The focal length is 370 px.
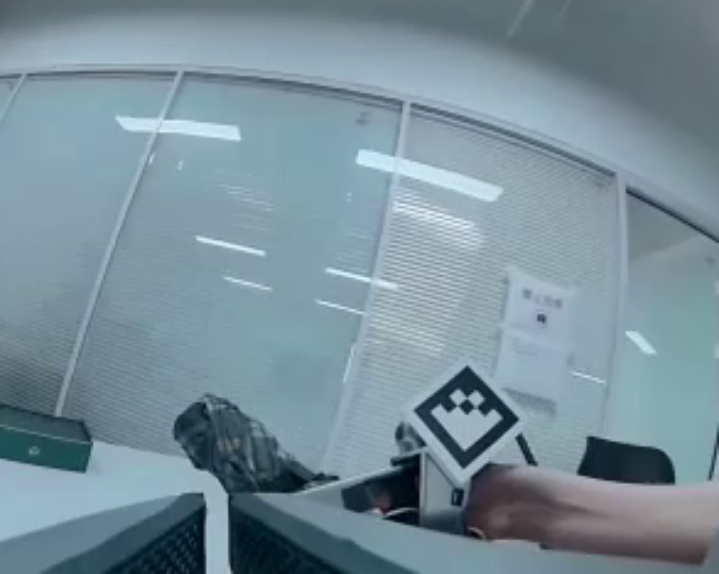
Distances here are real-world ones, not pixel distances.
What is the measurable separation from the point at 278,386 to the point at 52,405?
3.086 feet

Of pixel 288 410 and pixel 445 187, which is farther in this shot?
pixel 445 187

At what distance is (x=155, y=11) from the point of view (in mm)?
1635

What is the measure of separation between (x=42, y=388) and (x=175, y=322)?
65.8 centimetres

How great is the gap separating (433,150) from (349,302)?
0.767 m

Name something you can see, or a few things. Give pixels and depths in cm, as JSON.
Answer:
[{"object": "umbrella", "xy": [236, 440], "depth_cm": 27.5}]

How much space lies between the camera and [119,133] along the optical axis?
1.422m

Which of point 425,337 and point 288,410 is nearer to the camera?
point 288,410

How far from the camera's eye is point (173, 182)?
4.603ft

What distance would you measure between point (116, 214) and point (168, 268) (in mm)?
365

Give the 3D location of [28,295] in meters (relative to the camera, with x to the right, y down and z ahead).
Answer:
(-1.390, 0.012, 1.158)

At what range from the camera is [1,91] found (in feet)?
4.477

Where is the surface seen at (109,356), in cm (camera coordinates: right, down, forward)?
(-94.4, 26.9, 118.0)

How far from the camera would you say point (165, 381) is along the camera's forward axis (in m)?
1.207

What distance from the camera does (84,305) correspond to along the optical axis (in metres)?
1.205

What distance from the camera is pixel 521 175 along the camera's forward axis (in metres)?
1.690

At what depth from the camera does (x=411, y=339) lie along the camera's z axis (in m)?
1.415

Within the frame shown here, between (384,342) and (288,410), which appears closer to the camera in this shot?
(288,410)
